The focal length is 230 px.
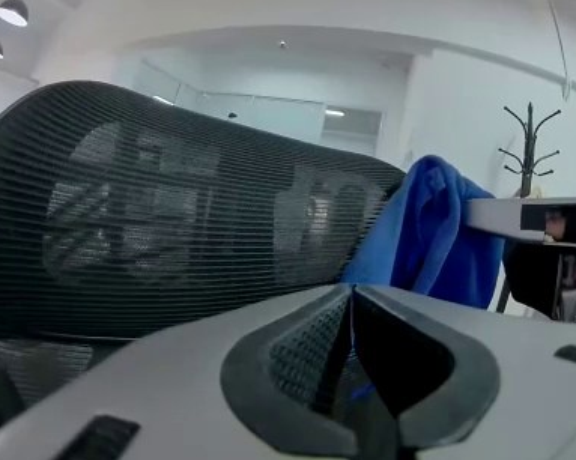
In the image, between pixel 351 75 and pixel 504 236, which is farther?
pixel 351 75

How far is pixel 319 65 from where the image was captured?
2.793 meters

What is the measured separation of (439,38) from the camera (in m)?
0.846

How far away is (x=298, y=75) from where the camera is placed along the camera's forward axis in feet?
9.693

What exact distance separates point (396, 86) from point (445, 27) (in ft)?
6.420

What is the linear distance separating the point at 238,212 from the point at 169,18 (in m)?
2.646

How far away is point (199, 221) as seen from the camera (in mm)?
156

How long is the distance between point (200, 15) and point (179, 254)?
91.16 inches

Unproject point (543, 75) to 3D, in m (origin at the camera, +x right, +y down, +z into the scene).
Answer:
(1.621, -0.931, 0.637)

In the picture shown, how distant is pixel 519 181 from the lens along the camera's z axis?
862 millimetres

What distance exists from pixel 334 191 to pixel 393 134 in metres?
3.120

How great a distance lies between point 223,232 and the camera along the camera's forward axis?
165 mm

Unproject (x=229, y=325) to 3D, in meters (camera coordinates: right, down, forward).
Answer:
(-0.021, 0.034, 0.083)

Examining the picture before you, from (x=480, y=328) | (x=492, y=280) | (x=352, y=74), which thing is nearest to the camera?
(x=480, y=328)

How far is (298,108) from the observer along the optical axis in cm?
320.2

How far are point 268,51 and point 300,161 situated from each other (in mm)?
3771

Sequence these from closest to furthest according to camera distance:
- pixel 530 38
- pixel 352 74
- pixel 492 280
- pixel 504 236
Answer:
pixel 504 236 < pixel 492 280 < pixel 530 38 < pixel 352 74

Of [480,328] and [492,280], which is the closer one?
[480,328]

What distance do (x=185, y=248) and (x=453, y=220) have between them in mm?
191

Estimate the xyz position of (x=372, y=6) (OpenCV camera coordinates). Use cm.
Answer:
(46.8, -144.4, 95.5)

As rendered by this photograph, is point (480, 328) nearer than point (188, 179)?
Yes

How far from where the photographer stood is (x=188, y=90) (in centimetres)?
351.1

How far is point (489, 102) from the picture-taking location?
2.799 ft
